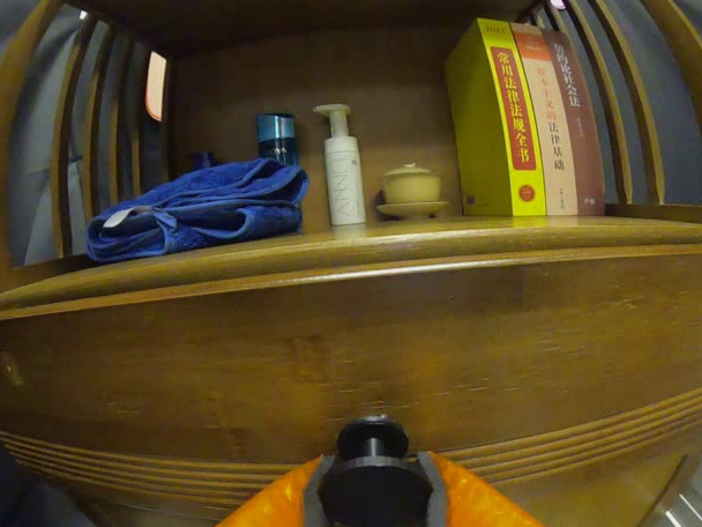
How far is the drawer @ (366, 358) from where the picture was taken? Approx. 13.2 centimeters.
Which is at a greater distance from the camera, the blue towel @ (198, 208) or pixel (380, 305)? The blue towel @ (198, 208).
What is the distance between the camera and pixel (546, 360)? Approx. 13.2 centimeters.
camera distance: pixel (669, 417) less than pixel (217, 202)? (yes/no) Yes.
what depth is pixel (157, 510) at Approx. 14.4 centimeters.
